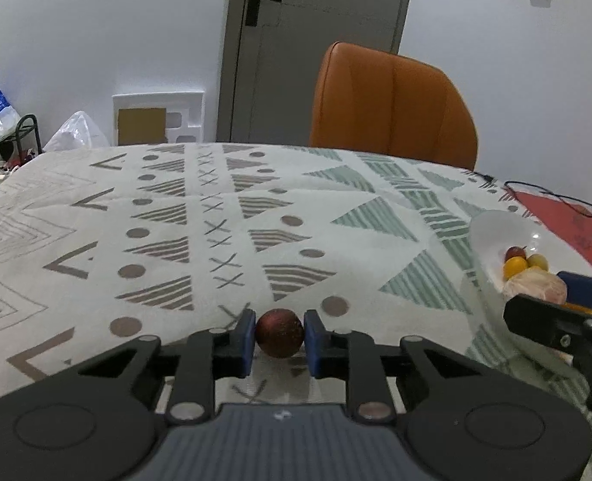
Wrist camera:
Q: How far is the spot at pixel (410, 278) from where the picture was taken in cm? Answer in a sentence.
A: Judging by eye, the spot at pixel (410, 278) is 23.4 cm from the camera.
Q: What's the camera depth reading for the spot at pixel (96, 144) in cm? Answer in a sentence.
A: From the lens, the spot at pixel (96, 144) is about 121.0 cm away.
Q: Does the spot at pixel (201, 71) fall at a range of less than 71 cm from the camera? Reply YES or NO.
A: NO
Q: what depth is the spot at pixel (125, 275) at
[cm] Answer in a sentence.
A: The distance between the lens and the spot at pixel (125, 275) is 18.6 cm.
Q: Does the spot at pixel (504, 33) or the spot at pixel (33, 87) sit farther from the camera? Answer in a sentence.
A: Comparing how far the spot at pixel (504, 33) and the spot at pixel (33, 87) are from the camera, the farther is the spot at pixel (33, 87).
